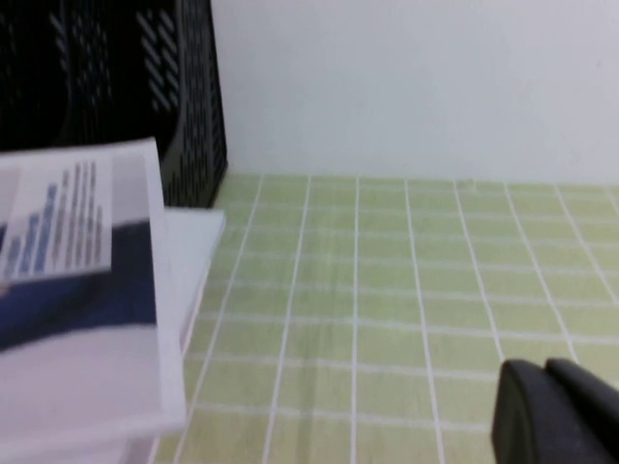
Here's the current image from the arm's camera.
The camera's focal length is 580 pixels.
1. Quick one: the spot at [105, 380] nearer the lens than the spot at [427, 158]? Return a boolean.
True
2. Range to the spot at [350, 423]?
12.7 inches
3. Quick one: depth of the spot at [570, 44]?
19.0 inches
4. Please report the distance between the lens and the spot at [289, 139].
21.7 inches
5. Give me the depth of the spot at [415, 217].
19.3 inches
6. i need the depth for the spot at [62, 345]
8.6 inches
